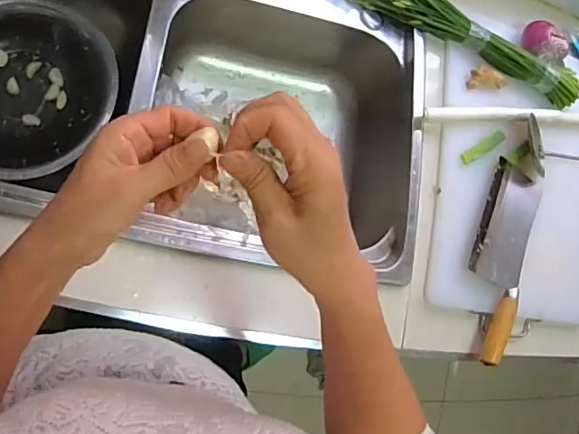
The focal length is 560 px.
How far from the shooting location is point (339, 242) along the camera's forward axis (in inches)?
13.29

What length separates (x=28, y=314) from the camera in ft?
1.07

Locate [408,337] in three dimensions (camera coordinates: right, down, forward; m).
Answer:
(0.153, 0.154, 0.688)

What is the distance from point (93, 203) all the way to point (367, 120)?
0.59 meters

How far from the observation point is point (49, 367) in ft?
1.44

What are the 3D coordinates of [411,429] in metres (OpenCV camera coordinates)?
(0.097, 0.164, 0.400)

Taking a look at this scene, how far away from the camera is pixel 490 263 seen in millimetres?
705

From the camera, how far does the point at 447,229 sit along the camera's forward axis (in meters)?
0.71

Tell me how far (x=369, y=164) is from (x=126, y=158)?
523 millimetres

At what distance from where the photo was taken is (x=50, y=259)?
314 millimetres

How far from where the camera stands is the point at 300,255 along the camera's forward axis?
33.6cm

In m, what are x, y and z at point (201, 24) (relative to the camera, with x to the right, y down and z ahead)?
(-0.122, -0.275, 0.753)

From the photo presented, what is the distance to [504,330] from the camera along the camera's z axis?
0.69 meters

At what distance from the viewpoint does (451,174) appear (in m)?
0.72
